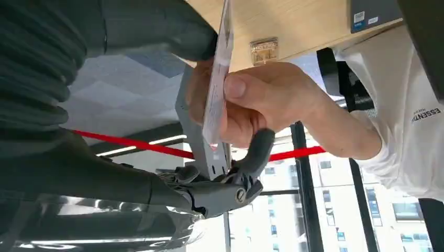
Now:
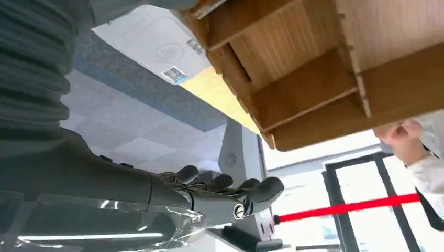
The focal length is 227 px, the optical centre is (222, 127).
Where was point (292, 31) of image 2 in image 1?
out of view
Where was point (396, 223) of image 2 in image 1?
[348, 168]
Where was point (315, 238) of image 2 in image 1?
[278, 182]
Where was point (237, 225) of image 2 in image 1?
[189, 166]
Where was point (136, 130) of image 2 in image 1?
[92, 73]
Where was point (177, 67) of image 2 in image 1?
out of view
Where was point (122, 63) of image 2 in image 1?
out of view
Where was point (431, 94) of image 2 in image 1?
out of view
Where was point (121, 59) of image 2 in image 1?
out of view
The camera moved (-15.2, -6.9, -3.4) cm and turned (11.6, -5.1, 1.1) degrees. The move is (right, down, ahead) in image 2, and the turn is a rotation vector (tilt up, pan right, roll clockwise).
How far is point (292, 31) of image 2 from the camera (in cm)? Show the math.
Same point in image 1: out of view, so can't triangulate
Depth by eye ≈ 21.2 cm
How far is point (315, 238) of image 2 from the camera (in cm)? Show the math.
Same point in image 1: (278, 182)
Lens distortion: small
Corrected for the turn = (278, 182) rotated by (-11.6, 5.1, -1.1) degrees = (307, 235)
Parallax in x = 307 − 315 = -8 px, too small to triangulate
Depth by eye ≈ 360.5 cm
